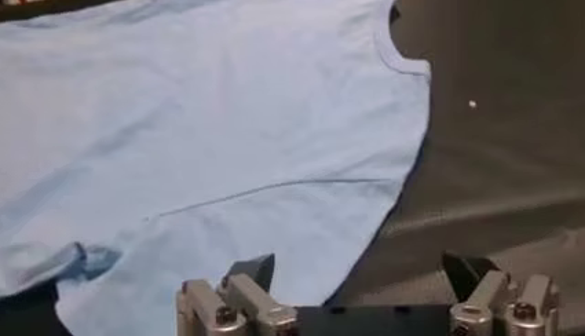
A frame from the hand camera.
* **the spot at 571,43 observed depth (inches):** 13.7
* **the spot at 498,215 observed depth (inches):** 10.0
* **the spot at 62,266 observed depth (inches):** 11.1
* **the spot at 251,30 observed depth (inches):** 17.2
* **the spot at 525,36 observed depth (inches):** 14.4
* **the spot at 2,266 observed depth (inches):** 11.6
